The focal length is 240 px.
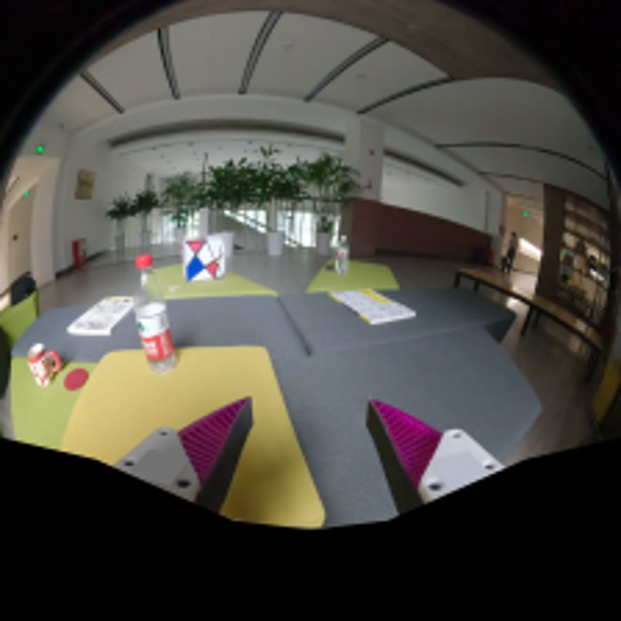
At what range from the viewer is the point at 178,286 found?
1025 millimetres

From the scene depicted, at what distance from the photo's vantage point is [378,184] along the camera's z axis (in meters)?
4.428

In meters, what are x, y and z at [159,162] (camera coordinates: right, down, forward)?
(-4.857, -4.730, 5.460)

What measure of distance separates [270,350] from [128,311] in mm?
612

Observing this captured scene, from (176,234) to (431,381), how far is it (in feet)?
20.584

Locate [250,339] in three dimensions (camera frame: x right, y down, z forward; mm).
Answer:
(-168, 83, 664)

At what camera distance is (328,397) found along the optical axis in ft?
1.518

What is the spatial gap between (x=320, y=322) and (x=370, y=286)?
572 mm

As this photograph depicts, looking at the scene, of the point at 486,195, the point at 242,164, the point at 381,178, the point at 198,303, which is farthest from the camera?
the point at 486,195

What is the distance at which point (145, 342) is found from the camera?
370mm

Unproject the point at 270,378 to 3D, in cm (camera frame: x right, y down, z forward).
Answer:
(-7.9, 13.4, 45.6)

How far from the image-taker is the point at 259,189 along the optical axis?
360.1 cm

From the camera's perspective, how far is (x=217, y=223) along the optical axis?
16.979 feet

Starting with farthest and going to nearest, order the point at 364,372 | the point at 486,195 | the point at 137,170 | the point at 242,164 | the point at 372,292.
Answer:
the point at 486,195 > the point at 137,170 > the point at 242,164 > the point at 372,292 > the point at 364,372

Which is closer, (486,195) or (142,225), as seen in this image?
(142,225)

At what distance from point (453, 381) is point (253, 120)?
18.900ft

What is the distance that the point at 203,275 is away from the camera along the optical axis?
114.0 cm

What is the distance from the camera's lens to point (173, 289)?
99.3 cm

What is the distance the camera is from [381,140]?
401.9cm

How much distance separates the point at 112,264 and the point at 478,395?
17.766ft

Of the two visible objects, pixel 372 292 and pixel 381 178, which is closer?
pixel 372 292

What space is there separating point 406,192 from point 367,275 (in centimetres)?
799.1

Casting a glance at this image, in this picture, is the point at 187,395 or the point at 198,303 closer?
the point at 187,395
